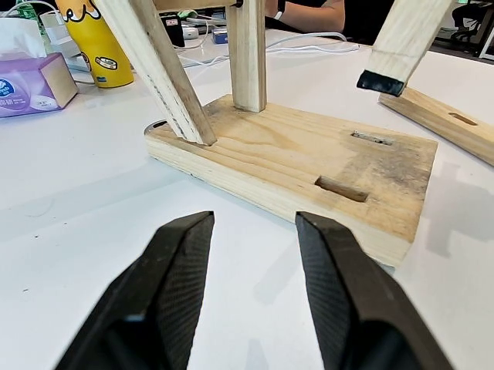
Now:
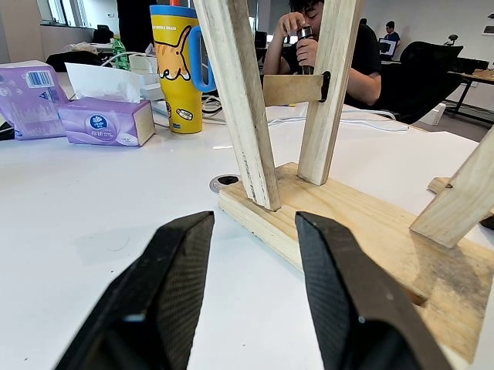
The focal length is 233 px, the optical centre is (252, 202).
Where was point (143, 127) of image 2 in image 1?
[60, 85]
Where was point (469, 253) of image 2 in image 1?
[409, 146]
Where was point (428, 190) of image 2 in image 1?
[379, 102]
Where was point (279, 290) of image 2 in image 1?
[224, 219]
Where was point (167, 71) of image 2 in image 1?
[69, 11]
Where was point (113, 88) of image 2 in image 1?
[10, 43]
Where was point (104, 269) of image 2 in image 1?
[27, 237]
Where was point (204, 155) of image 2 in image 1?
[138, 105]
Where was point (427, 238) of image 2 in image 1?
[367, 140]
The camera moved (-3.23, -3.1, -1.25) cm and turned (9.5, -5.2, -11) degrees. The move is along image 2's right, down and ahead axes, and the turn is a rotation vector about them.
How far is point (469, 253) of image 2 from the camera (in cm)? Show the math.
Match in image 1: (409, 146)
Lens distortion: small
Corrected for the turn = (409, 146) rotated by (-9.5, 5.2, 11) degrees = (444, 217)
Disparity in y = 217 − 253 = -36 px
Pixels from centre = 217 − 202 = 15 px
Depth = (focal length × move down − pixels from centre × move ahead) / disparity = (233 × (-3.1) − 15 × (-1.25)) / (-36) = (-722.3 − (-18.75)) / (-36) = -703.55 / (-36) = 19.5 cm
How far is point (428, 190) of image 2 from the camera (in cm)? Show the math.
Match in image 1: (379, 102)
Lens distortion: small
Corrected for the turn = (379, 102) rotated by (-9.5, 5.2, 11) degrees = (414, 168)
Disparity in y = 168 − 190 = -22 px
Pixels from centre = 168 − 202 = -34 px
Depth = (focal length × move down − pixels from centre × move ahead) / disparity = (233 × (-3.1) − (-34) × (-1.25)) / (-22) = (-722.3 − 42.5) / (-22) = -764.8 / (-22) = 34.8 cm
